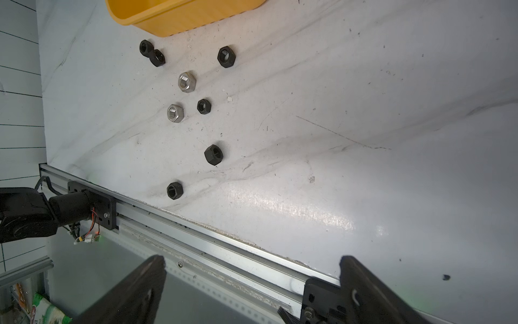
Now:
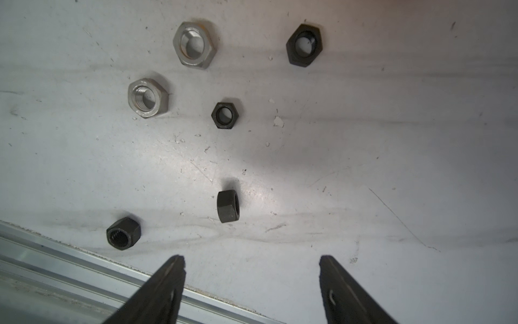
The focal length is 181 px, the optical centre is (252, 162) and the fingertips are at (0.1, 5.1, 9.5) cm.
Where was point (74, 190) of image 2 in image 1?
[156, 173]
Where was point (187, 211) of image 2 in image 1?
[200, 170]
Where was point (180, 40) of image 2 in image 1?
[179, 82]
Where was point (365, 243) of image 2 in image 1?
[314, 160]
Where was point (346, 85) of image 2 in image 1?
[255, 63]
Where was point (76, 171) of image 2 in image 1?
[156, 162]
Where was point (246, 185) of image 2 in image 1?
[224, 142]
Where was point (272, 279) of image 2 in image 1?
[258, 211]
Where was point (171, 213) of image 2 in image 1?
[194, 173]
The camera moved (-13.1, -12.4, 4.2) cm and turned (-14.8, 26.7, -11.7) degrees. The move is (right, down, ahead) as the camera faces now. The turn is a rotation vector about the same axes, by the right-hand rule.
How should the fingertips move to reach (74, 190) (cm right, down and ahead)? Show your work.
Match in image 1: (156, 173)
Lens distortion: small
With the camera's turn undone = (156, 173) rotated by (14.8, -26.7, 11.7) degrees = (-6, 74)
Disparity in y = 74 - 190 = -116 px
Pixels from centre = 74 - 162 = -88 px
Depth = (focal length * move down - pixels from centre * move ahead) / disparity = (181 * (-12.4) - (-88) * 4.2) / (-116) = (-2244.4 - (-369.6)) / (-116) = -1874.8 / (-116) = 16.2 cm
Right of the camera ≈ -16.0 cm
Down from the camera ≈ 2.3 cm
From the fingertips = (right, down, depth) - fingertips = (-16.0, 2.3, 16.2) - (0.1, 5.1, 9.5) = (-16.1, -2.8, 6.7) cm
If I closed now, would that point be between the fingertips? no
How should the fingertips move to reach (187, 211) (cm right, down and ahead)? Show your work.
Match in image 1: (200, 170)
Lens distortion: small
With the camera's turn undone = (200, 170) rotated by (14.8, -26.7, 11.7) degrees = (85, 91)
Disparity in y = 91 - 211 = -120 px
Pixels from centre = 91 - 162 = -71 px
Depth = (focal length * move down - pixels from centre * move ahead) / disparity = (181 * (-12.4) - (-71) * 4.2) / (-120) = (-2244.4 - (-298.2)) / (-120) = -1946.2 / (-120) = 16.2 cm
Right of the camera ≈ -5.8 cm
Down from the camera ≈ 4.1 cm
From the fingertips = (right, down, depth) - fingertips = (-5.8, 4.1, 16.2) - (0.1, 5.1, 9.5) = (-5.9, -1.0, 6.7) cm
If I closed now, would that point be between the fingertips? no
